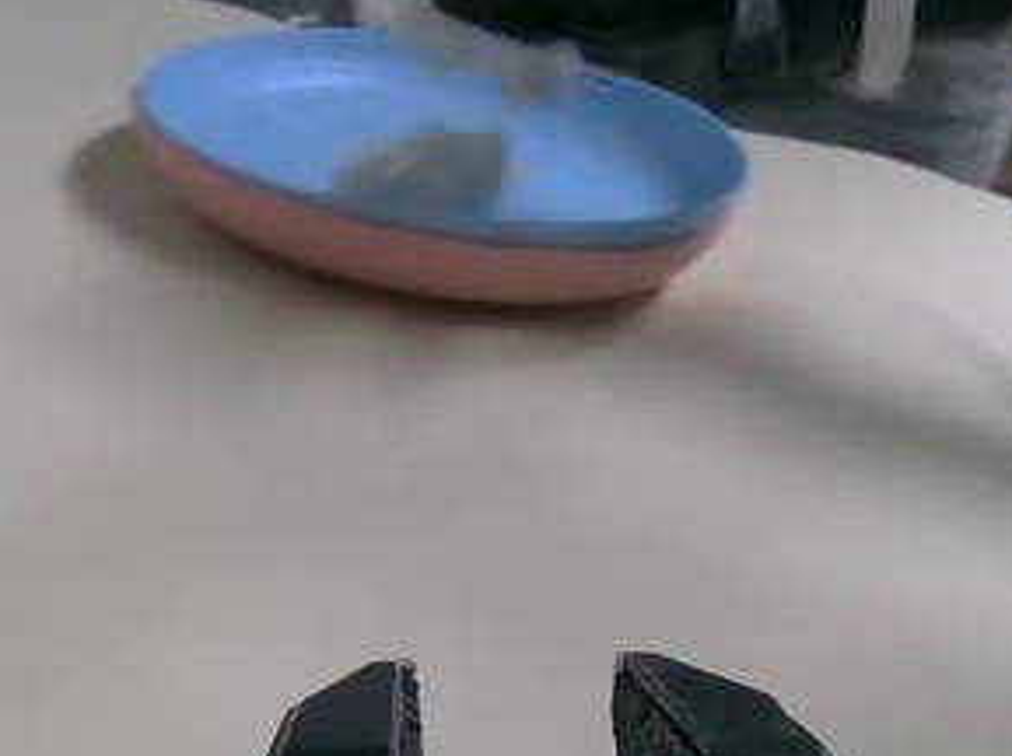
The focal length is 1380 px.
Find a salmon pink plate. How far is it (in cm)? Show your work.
Pixel: (390, 232)
Edge pixels: (132, 107), (728, 212)
Span in the image = sqrt((728 - 132)^2 + (212 - 107)^2) = 605 px
Actual span ≈ 17.4 cm
Distance from the camera = focal length * actual span / span in the image = 1380 * 17.4 / 605 = 39.7 cm
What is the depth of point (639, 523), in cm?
30.2
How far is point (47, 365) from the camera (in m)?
0.320
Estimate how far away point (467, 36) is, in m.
0.340
